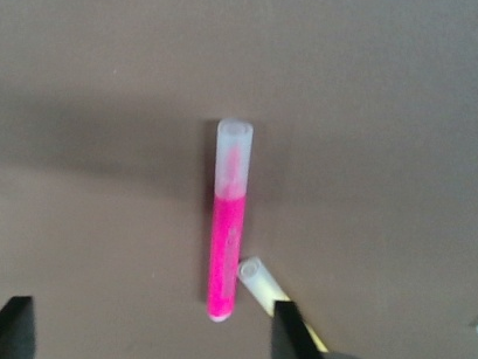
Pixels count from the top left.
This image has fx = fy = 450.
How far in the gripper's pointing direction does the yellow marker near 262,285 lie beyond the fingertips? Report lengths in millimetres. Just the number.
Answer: 99
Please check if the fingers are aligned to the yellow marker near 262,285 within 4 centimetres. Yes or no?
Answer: no
